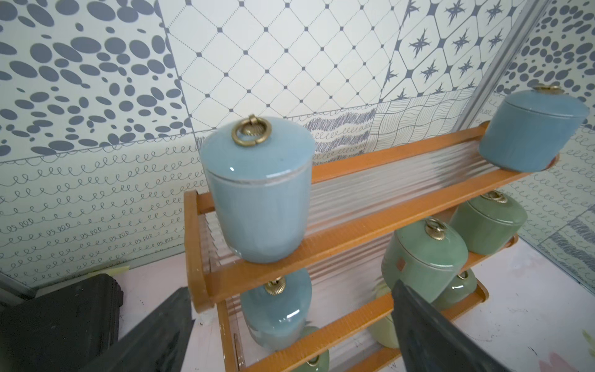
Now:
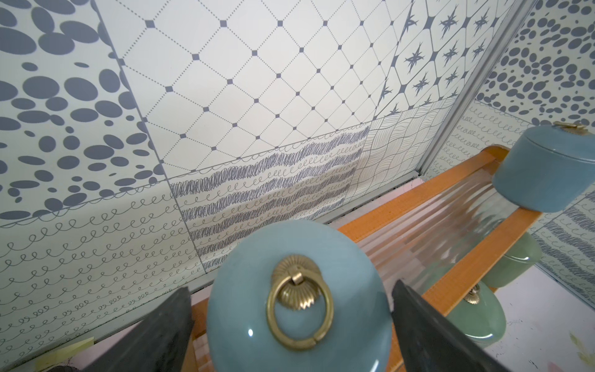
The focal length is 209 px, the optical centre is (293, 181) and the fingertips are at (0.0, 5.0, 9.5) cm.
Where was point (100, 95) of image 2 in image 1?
[151, 55]
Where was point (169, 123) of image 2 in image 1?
[198, 83]
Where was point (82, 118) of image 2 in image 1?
[138, 72]
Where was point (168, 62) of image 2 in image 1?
[199, 33]
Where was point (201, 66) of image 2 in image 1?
[223, 37]
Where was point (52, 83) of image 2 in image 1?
[122, 43]
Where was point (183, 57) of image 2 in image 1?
[210, 29]
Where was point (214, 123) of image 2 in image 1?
[232, 87]
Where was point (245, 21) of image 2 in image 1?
[259, 2]
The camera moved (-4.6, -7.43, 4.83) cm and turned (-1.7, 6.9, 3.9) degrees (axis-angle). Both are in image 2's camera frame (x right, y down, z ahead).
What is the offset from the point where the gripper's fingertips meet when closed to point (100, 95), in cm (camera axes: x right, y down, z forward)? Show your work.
In image 1: (151, 55)
Lens distortion: small, but non-square pixels can throw off triangulation
Estimated depth ~ 20.2 cm
Right of the camera ~ -18.6 cm
Down from the camera ~ -7.8 cm
From the fingertips = (right, down, depth) - fingertips = (-18.6, -7.8, 20.2) - (0.0, 5.0, 9.5) = (-18.6, -12.8, 10.7) cm
Between the fingers? no
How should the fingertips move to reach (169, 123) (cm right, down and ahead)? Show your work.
In image 1: (198, 83)
Lens distortion: small, but non-square pixels can throw off triangulation
Estimated depth ~ 24.9 cm
Right of the camera ~ -14.7 cm
Down from the camera ~ -6.4 cm
From the fingertips = (right, down, depth) - fingertips = (-14.7, -6.4, 24.9) - (0.0, 5.0, 9.5) = (-14.7, -11.4, 15.4) cm
Between the fingers? no
